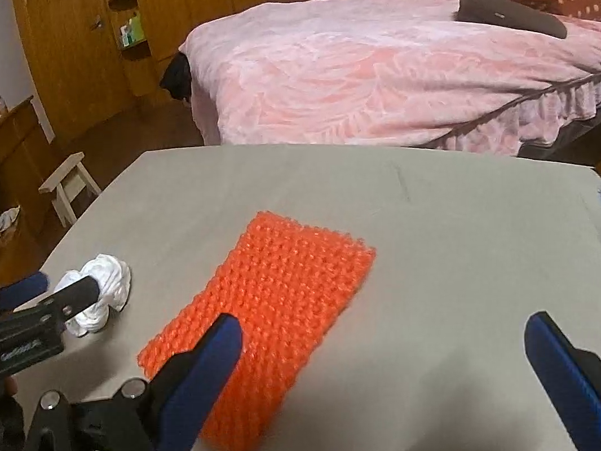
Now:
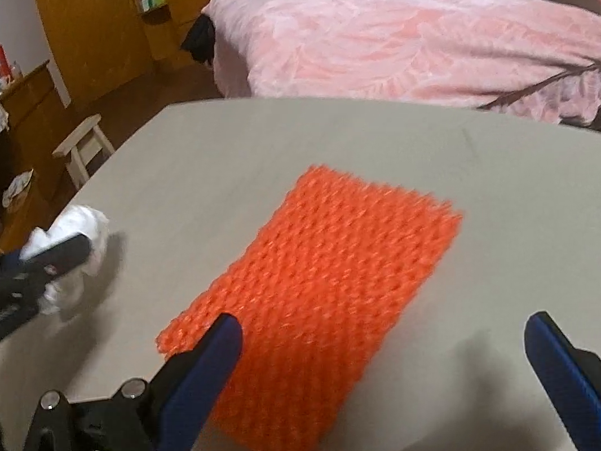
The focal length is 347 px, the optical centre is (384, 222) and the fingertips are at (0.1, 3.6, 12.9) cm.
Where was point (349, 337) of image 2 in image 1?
[281, 352]
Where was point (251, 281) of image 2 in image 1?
[210, 309]
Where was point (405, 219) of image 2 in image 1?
[326, 256]
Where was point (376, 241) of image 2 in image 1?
[304, 274]
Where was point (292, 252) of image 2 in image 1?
[242, 285]
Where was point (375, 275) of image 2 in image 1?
[302, 302]
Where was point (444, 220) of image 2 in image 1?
[358, 255]
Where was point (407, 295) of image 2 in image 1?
[327, 318]
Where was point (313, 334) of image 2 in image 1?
[255, 350]
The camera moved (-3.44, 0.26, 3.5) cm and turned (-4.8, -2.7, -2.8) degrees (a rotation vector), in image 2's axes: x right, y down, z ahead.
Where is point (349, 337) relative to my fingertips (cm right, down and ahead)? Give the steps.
Same point in image 1: (281, 352)
Lens distortion: too large to triangulate
Estimated depth ≈ 14.3 cm
Right of the camera ≈ -1.5 cm
Down from the camera ≈ 5.0 cm
From the fingertips = (right, down, depth) − fingertips = (-1.5, 5.0, 14.3) − (0.1, 3.6, 12.9) = (-1.6, 1.4, 1.4) cm
Between the fingers? maybe
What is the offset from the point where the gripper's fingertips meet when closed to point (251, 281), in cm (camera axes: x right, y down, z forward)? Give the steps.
Same point in image 1: (210, 309)
Lens distortion: too large to triangulate
Estimated depth ≈ 16.3 cm
Right of the camera ≈ -6.7 cm
Down from the camera ≈ 3.0 cm
From the fingertips = (right, down, depth) − fingertips = (-6.7, 3.0, 16.3) − (0.1, 3.6, 12.9) = (-6.8, -0.6, 3.4) cm
Between the fingers? no
